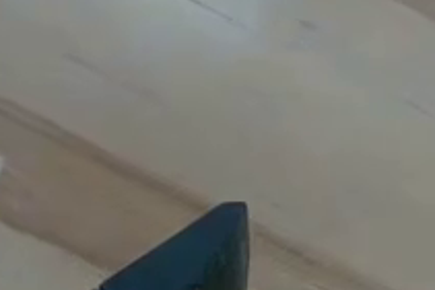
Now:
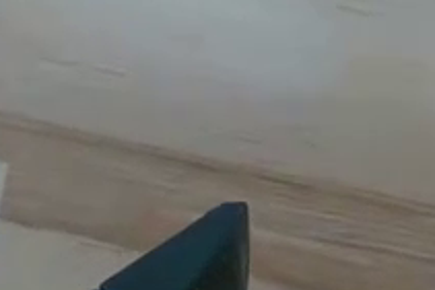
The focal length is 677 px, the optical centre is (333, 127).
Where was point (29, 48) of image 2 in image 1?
[61, 44]
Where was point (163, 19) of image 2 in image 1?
[215, 56]
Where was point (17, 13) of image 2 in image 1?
[57, 3]
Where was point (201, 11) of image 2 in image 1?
[256, 59]
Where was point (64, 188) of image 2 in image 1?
[63, 199]
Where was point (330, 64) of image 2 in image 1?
[372, 150]
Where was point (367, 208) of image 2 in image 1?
out of view
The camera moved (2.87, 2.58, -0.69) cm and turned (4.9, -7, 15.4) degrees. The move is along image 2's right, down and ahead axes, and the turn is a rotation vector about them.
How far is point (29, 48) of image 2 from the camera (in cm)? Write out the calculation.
In image 1: (61, 44)
Lens distortion: small
Corrected for the turn = (61, 44) rotated by (-4.9, 7, -15.4) degrees = (149, 165)
Parallax in x = 149 - 29 = 120 px
Pixels from centre = 149 - 333 = -184 px
Depth = (focal length * move right - pixels from centre * move ahead) / parallax = (677 * 2.87 - (-184) * (-0.69)) / 120 = (1942.99 - 126.96) / 120 = 1816.03 / 120 = 15.1 cm
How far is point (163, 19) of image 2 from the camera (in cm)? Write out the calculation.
In image 1: (215, 56)
Lens distortion: small
Corrected for the turn = (215, 56) rotated by (-4.9, 7, -15.4) degrees = (292, 136)
Parallax in x = 292 - 163 = 129 px
Pixels from centre = 292 - 333 = -41 px
Depth = (focal length * move right - pixels from centre * move ahead) / parallax = (677 * 2.87 - (-41) * (-0.69)) / 129 = (1942.99 - 28.29) / 129 = 1914.7 / 129 = 14.8 cm
